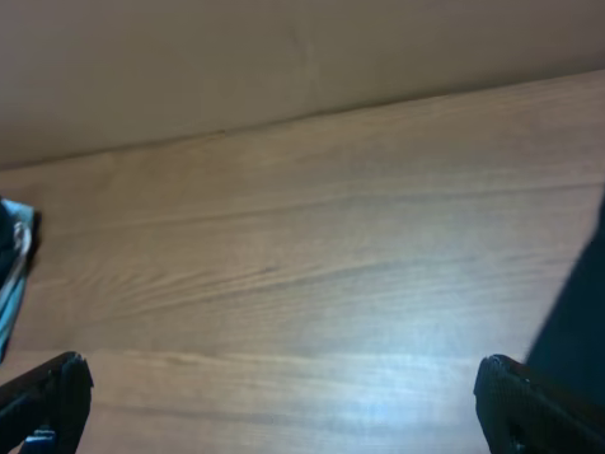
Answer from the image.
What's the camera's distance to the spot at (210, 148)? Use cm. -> Its depth is about 71.6cm.
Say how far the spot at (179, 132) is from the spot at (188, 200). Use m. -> They're about 0.135m apart.
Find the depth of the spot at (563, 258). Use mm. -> That's 495mm.
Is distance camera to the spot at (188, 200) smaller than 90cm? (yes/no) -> Yes
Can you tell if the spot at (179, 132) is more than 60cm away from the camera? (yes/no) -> Yes
